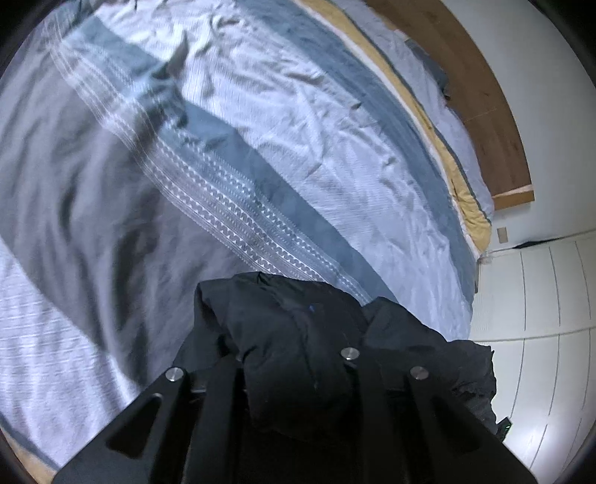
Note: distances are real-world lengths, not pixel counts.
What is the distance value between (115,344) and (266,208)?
20.0 centimetres

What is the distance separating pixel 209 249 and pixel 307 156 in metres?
0.183

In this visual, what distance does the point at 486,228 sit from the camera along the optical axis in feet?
2.932

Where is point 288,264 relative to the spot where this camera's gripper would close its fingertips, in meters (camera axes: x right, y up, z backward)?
(-0.008, 0.020, -0.118)

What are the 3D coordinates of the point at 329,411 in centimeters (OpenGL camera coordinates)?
(1.1, -5.5, -6.4)

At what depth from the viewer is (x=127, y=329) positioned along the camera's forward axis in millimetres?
139

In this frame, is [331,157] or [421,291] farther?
[421,291]

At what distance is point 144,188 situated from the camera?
16.4 cm

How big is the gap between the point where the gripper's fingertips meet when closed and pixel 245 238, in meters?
0.114

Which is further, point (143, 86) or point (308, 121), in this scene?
point (308, 121)

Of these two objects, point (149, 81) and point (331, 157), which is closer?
point (149, 81)

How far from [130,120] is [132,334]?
0.196m

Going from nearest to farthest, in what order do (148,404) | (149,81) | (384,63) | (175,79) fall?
(148,404)
(149,81)
(175,79)
(384,63)

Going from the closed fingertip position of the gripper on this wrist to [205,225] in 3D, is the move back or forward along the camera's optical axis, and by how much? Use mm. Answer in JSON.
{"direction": "forward", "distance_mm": 68}

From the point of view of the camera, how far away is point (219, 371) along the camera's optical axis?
69mm

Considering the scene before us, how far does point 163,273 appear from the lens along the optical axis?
0.556ft

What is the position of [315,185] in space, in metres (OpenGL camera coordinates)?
(0.026, 0.085, -0.291)

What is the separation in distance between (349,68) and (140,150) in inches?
21.44

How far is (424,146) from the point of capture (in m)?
0.647

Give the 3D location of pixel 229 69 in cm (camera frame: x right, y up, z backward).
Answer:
(-9.3, 25.2, -23.5)

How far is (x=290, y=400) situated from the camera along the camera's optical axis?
0.217ft

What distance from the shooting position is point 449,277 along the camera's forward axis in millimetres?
586

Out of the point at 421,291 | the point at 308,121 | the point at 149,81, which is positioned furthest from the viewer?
the point at 421,291

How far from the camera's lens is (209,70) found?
21.6 centimetres

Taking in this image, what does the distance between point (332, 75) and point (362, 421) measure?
0.542 m

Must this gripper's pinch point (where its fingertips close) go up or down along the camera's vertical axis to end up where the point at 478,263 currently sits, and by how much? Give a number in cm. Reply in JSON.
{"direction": "down", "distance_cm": 6.7}

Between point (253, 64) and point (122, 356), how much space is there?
0.402 m
